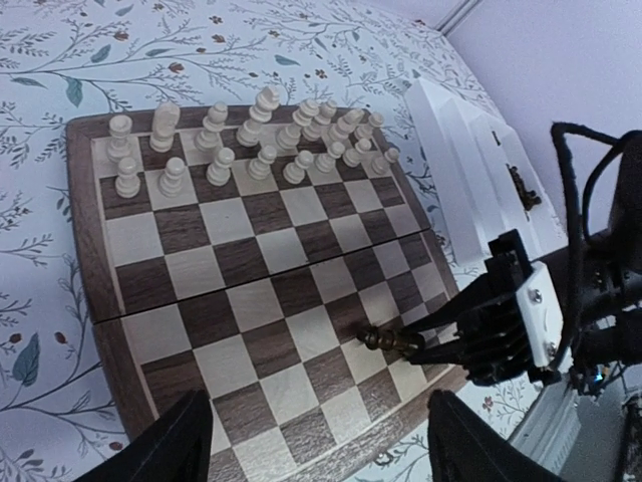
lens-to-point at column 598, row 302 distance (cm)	15.8
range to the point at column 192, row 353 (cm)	17.4
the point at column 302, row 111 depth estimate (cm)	23.3
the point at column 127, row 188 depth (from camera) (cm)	18.4
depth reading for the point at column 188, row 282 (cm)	18.8
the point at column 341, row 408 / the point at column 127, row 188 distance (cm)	19.2
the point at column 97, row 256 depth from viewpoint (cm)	16.7
